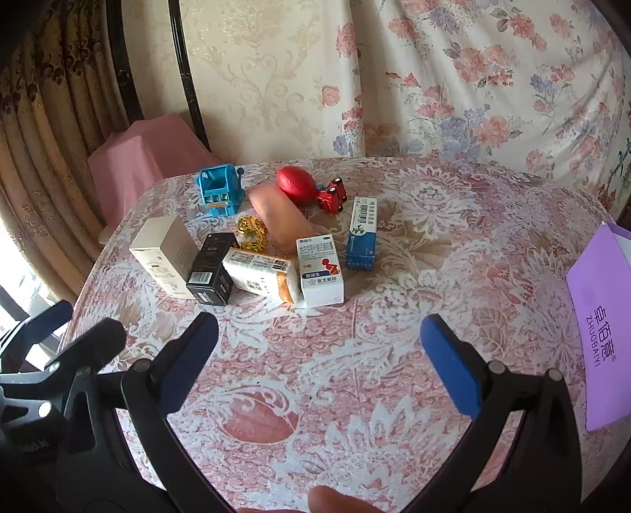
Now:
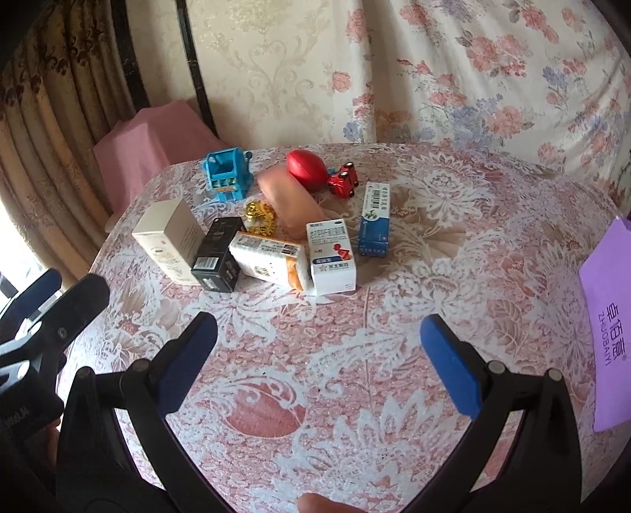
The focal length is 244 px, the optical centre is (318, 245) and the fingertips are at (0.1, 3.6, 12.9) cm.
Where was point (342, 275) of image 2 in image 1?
[330, 288]
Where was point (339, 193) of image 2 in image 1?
[328, 208]
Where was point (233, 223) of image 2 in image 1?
[226, 239]
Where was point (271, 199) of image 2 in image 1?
[262, 215]
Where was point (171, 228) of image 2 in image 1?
[167, 244]
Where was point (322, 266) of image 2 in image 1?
[311, 280]
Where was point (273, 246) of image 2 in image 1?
[264, 261]
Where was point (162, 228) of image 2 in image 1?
[158, 245]
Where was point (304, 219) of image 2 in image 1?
[294, 235]
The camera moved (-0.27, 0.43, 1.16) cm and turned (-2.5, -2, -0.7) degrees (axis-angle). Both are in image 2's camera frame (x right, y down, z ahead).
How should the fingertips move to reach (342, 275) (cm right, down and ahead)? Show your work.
Match in image 1: (330, 288)
Lens distortion: small
Corrected for the turn = (330, 288) rotated by (2.5, 2, 0.7) degrees = (338, 277)
Shift in x = 338 - 342 = -4 px, too small to triangulate
Depth by eye ≈ 21.9 cm
Right of the camera = (x - centre x) * depth / focal length = (342 - 318) * 21.9 / 244 = 2.2 cm
Down from the camera = (y - centre y) * depth / focal length = (275 - 245) * 21.9 / 244 = 2.7 cm
From the fingertips = (right, down, depth) - fingertips = (2.2, 2.7, 21.9) - (0.1, 3.6, 12.9) = (2.1, -0.9, 9.0) cm
Between the fingers? no
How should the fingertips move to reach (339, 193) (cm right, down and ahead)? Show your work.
Match in image 1: (328, 208)
Lens distortion: small
Corrected for the turn = (328, 208) rotated by (2.5, 2, 0.7) degrees = (337, 197)
Shift in y = 197 - 193 = 4 px, too small to triangulate
Depth by eye ≈ 32.7 cm
Right of the camera = (x - centre x) * depth / focal length = (339 - 318) * 32.7 / 244 = 2.8 cm
Down from the camera = (y - centre y) * depth / focal length = (193 - 245) * 32.7 / 244 = -7.0 cm
From the fingertips = (right, down, depth) - fingertips = (2.8, -7.0, 32.7) - (0.1, 3.6, 12.9) = (2.7, -10.6, 19.8) cm
Between the fingers? no
